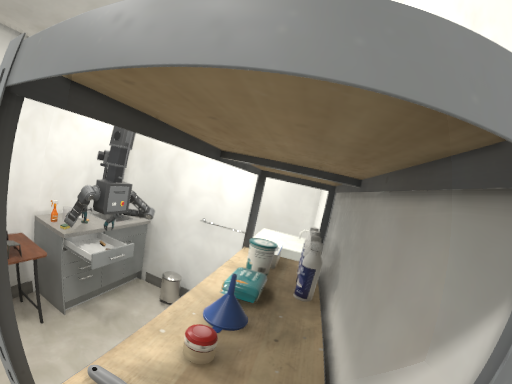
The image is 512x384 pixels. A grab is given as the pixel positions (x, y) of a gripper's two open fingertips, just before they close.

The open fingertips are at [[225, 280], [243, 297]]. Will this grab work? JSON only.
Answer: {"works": true}

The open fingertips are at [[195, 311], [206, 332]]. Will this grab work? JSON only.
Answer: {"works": false, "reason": "misses"}

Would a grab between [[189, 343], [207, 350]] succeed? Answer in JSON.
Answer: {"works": false, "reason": "too_narrow"}

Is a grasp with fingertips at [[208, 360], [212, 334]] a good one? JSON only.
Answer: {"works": true}

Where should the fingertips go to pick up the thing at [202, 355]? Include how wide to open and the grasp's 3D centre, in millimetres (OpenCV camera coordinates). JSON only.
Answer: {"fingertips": [[178, 339], [221, 348]], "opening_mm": 83, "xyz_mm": [-105, 285, 399]}

